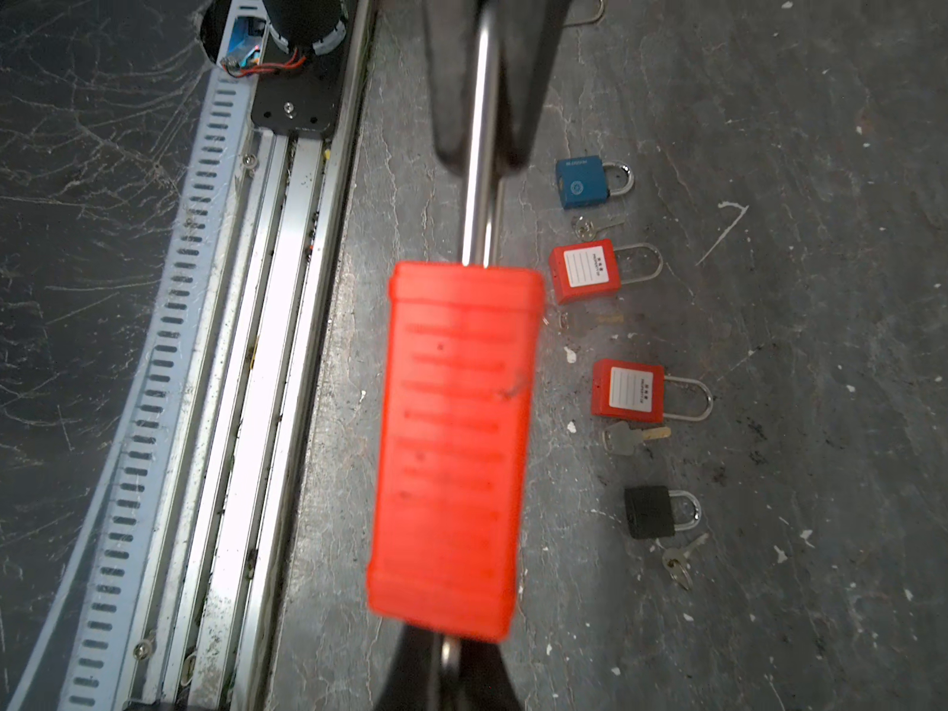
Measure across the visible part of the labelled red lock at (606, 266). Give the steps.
Actual size ≈ 4.1 cm
Edge pixels: (601, 239), (612, 293)
Apparent size = √((612 - 601)² + (293 - 239)²) = 55 px
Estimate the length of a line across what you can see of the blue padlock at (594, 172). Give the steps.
Actual size ≈ 3.8 cm
Edge pixels: (592, 156), (598, 203)
Apparent size = √((598 - 592)² + (203 - 156)²) = 47 px
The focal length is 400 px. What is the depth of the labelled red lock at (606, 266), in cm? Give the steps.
Depth = focal length × actual size / apparent size = 400 × 4.1 / 55 = 29.8 cm
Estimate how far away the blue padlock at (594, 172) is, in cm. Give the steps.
Depth = focal length × actual size / apparent size = 400 × 3.8 / 47 = 32.3 cm
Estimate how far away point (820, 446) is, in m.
0.302
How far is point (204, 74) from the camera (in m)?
0.355
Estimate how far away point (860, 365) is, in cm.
31.2
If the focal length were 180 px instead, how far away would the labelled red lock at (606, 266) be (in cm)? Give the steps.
Depth = focal length × actual size / apparent size = 180 × 4.1 / 55 = 13.4 cm
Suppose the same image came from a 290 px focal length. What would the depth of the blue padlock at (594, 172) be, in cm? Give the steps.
Depth = focal length × actual size / apparent size = 290 × 3.8 / 47 = 23.4 cm
